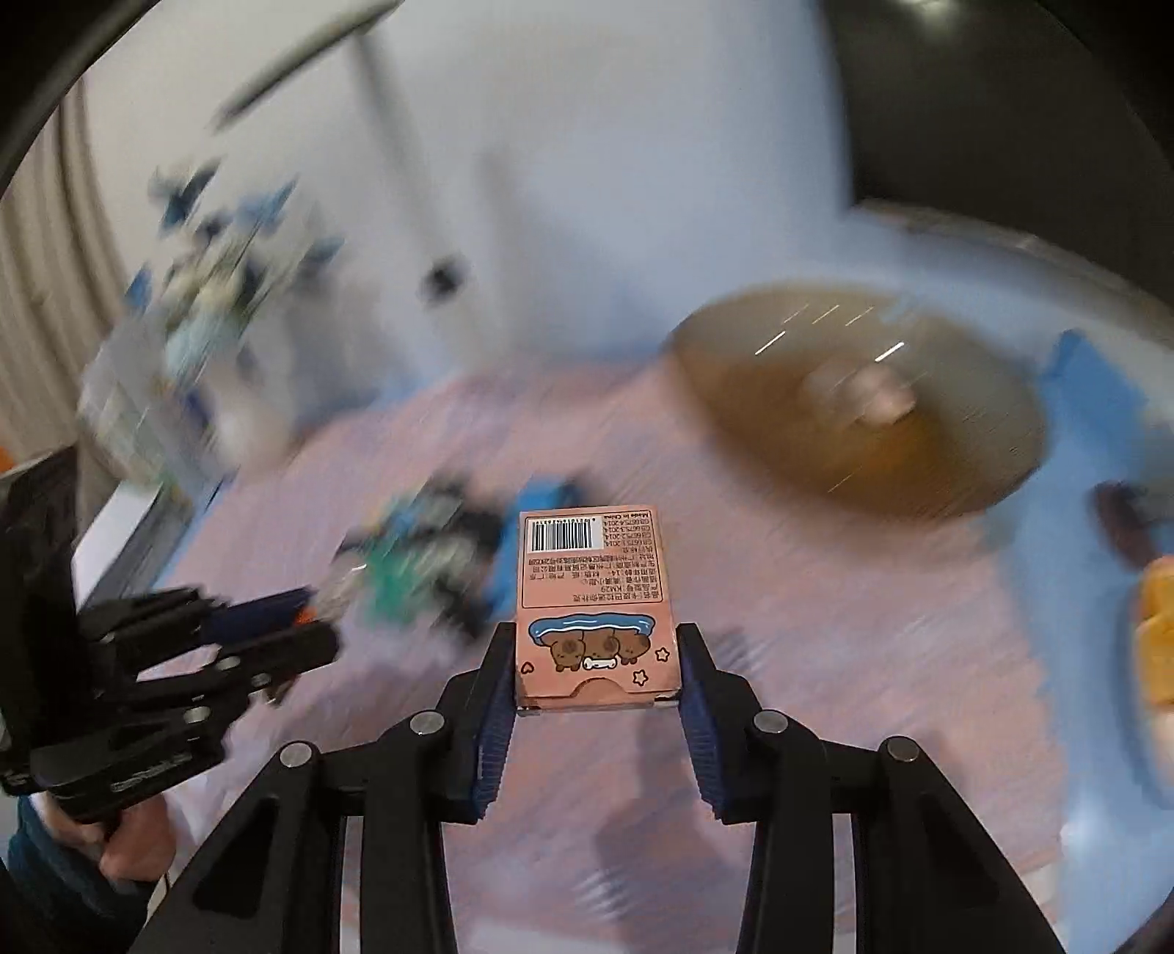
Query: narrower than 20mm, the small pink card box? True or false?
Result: false
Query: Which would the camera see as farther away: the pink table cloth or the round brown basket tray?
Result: the round brown basket tray
